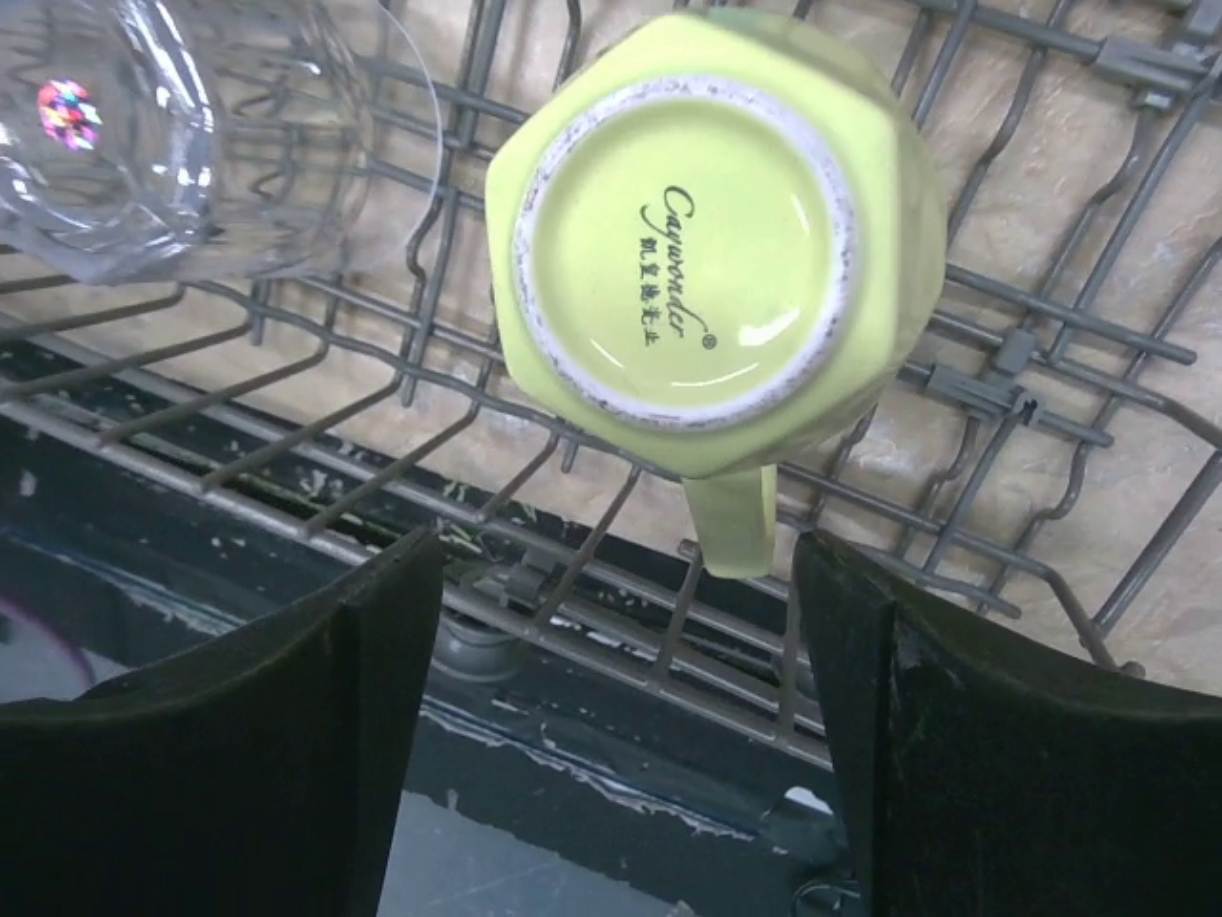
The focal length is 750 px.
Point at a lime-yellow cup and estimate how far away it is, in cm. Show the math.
Position in the image: (718, 209)
Edges: (558, 92), (876, 400)
Apparent span = √((876 − 558)² + (400 − 92)²) = 443 px
True span ≈ 6.3 cm
Depth = focal length × true span / apparent span = 750 × 6.3 / 443 = 10.7 cm
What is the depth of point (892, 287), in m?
0.100
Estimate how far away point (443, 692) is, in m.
0.303
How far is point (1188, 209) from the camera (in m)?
0.187
